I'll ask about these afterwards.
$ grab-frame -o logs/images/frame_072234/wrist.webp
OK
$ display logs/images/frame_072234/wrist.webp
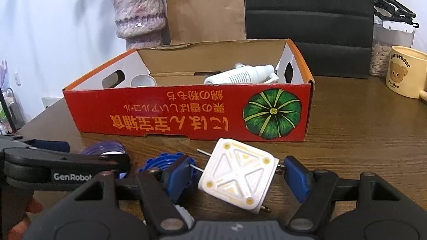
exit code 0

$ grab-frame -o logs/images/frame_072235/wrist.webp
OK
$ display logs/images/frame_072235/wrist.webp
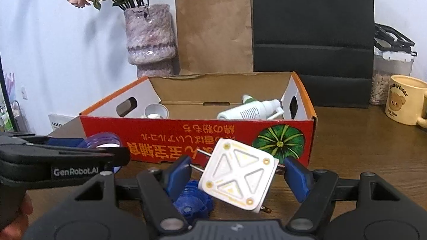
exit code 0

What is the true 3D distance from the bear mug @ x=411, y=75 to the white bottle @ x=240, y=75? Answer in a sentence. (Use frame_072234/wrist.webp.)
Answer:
The segment joining the bear mug @ x=411, y=75 and the white bottle @ x=240, y=75 has a length of 30.8 cm.
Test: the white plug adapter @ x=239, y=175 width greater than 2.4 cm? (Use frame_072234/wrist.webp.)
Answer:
Yes.
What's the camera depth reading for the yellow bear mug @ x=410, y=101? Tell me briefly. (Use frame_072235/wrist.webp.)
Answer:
The yellow bear mug @ x=410, y=101 sits 31.6 cm from the camera.
